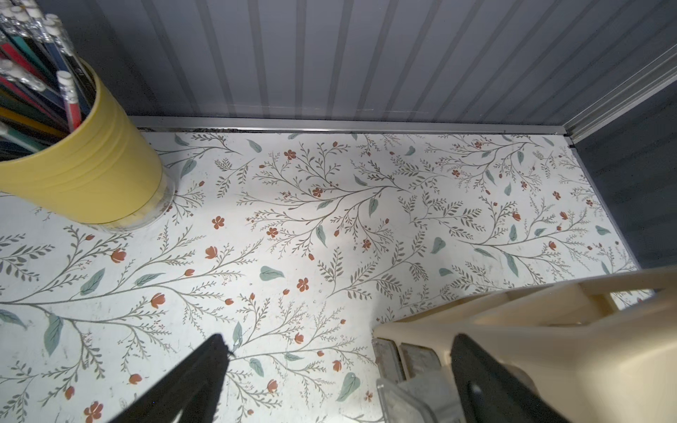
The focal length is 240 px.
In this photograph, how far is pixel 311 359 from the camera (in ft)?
0.946

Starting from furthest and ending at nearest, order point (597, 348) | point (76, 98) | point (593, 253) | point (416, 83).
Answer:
1. point (593, 253)
2. point (416, 83)
3. point (76, 98)
4. point (597, 348)

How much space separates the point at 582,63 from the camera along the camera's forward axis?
1.301 feet

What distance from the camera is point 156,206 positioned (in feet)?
0.963

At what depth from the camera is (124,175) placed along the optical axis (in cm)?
23.4

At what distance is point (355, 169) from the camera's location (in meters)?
0.399

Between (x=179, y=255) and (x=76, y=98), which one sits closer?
(x=76, y=98)

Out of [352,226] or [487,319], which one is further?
[352,226]

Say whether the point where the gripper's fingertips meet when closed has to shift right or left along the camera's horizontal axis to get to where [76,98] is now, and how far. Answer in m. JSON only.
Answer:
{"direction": "left", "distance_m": 0.189}

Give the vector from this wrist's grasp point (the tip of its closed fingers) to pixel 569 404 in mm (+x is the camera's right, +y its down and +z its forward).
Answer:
(99, 27, 6)

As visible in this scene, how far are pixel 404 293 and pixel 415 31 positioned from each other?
331 mm

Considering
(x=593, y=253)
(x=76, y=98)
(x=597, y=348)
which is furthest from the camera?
(x=593, y=253)

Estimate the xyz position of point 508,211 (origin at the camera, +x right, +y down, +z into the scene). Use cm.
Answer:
(30.6, 0.1, 42.6)

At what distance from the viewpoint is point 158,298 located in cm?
28.2

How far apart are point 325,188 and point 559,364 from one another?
1.022 feet

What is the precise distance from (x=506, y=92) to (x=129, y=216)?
1.987 feet

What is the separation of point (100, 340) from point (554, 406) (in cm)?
39.1

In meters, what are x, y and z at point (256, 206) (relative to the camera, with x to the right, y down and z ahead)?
(-0.119, -0.006, 0.346)

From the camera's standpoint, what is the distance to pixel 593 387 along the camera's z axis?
0.312ft

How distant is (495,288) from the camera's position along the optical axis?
36.7cm

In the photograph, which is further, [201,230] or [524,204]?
[524,204]

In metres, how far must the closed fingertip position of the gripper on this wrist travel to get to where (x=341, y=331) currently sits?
0.231

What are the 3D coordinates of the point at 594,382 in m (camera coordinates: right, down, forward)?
(0.104, 0.065, 0.096)

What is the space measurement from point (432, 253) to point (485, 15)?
0.307 meters

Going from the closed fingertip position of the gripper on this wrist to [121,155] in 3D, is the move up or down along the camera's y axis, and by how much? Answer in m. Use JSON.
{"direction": "up", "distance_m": 0.100}

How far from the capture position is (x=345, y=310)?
1.037 feet

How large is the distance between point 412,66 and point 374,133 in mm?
116
